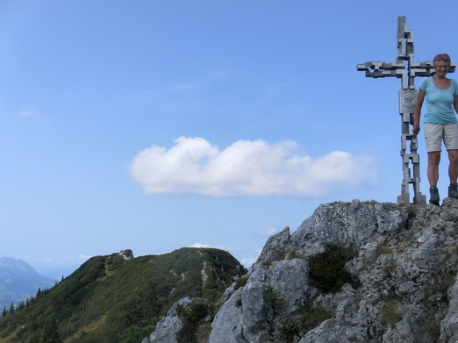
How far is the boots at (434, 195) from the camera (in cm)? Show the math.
Edges: (434, 186), (434, 205)
True span ≈ 20.1 cm
Span in pixels = 205 - 186 = 19 px
Focal length ≈ 520 px
Depth = focal length * true span / span in pixels = 520 * 20.1 / 19 = 550.1 cm
